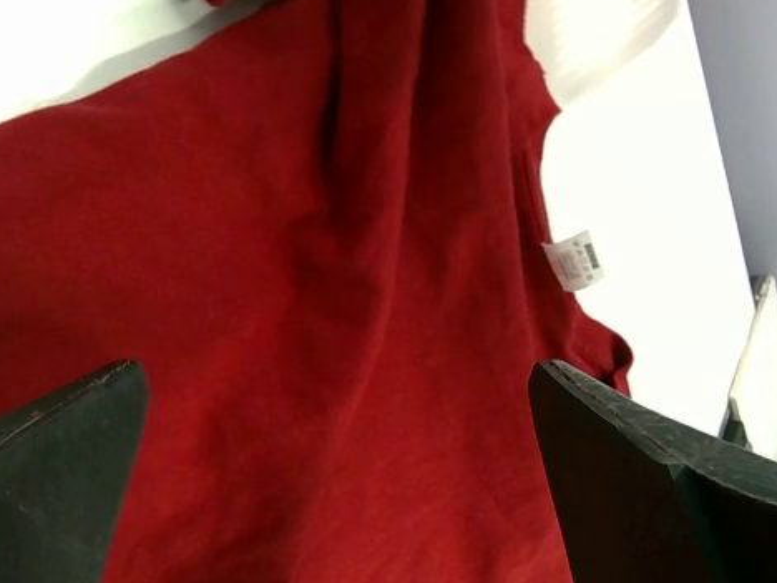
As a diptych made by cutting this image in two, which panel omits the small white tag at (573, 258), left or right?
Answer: left
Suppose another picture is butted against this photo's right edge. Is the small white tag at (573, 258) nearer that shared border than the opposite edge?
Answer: yes
